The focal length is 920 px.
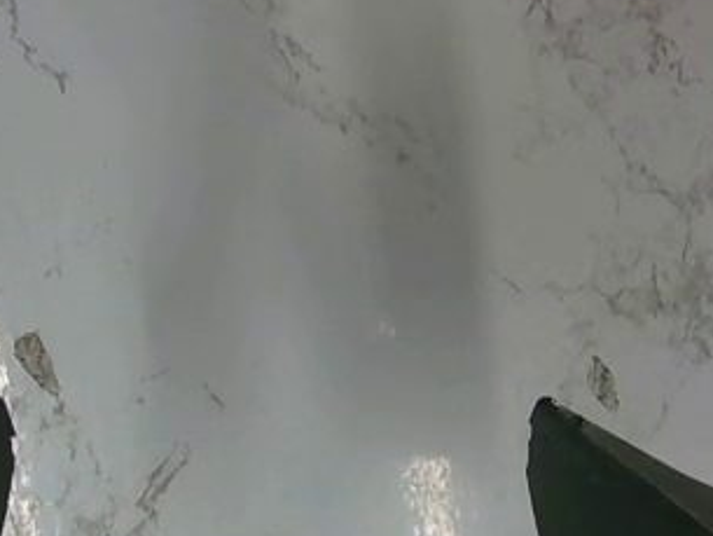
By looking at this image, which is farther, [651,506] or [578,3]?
[578,3]

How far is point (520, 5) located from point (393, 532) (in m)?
0.121

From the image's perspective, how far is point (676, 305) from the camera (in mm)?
212

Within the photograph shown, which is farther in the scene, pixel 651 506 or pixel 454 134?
pixel 454 134

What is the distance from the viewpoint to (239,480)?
0.679 ft

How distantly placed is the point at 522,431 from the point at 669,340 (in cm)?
3.9

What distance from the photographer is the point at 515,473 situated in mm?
212

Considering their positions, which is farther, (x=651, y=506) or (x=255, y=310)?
(x=255, y=310)

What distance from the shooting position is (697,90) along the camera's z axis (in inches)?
8.17

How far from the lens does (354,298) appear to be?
205 mm

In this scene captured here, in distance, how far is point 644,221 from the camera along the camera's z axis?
209mm

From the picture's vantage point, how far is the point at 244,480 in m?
0.207

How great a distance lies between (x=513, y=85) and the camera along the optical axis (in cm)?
20.4

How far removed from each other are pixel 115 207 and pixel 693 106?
0.129 metres

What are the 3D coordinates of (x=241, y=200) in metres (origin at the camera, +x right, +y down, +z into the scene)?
(-0.026, -0.015, 0.201)

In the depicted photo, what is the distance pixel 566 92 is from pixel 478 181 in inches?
1.06

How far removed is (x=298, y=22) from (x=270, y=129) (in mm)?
24

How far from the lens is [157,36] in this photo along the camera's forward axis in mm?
197

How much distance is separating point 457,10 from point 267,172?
5.4 cm

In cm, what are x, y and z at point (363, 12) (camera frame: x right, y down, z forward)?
(0.1, -5.5, 20.0)

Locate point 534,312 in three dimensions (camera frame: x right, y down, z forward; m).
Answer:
(0.039, 0.010, 0.209)
